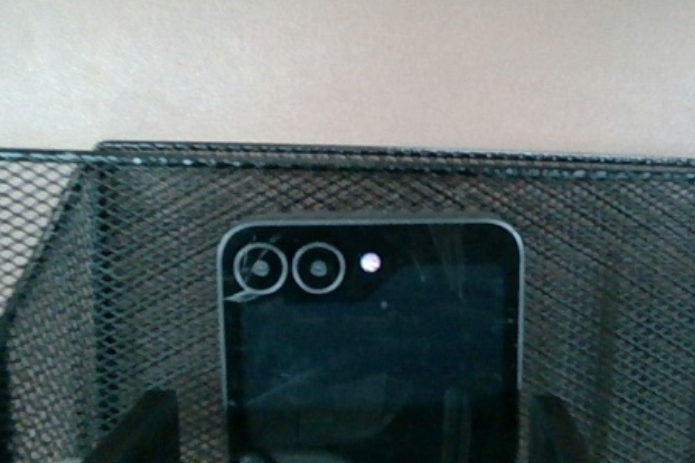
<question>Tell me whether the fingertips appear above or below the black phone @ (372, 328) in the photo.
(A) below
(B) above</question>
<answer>A</answer>
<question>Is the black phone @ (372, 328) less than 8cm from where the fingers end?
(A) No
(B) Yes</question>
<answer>B</answer>
